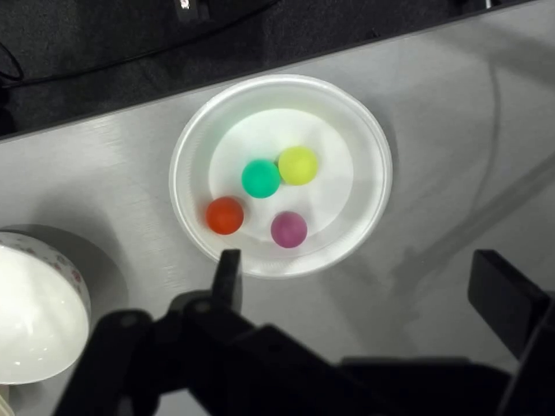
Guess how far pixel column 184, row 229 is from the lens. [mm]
Around 452 millimetres.
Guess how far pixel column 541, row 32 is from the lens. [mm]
Around 406 millimetres.
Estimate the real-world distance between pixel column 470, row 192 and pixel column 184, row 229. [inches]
Around 12.7 inches.
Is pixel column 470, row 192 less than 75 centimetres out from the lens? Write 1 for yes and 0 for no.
1
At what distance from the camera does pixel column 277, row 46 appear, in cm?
Around 109.8 centimetres.
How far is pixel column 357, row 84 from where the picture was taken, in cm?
Around 41.4 centimetres.
